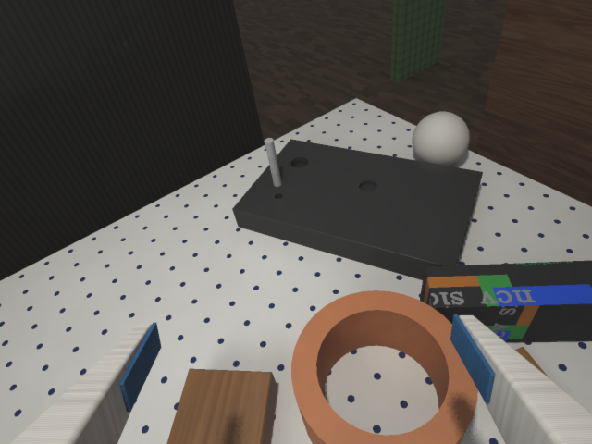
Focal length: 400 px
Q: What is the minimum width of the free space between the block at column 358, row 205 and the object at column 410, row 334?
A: 5.2 centimeters
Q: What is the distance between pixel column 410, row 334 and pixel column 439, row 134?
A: 21.3 centimeters
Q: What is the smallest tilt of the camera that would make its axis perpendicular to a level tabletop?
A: 46°
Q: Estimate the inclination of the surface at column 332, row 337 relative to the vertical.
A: 0°
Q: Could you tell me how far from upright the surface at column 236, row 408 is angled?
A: 90°
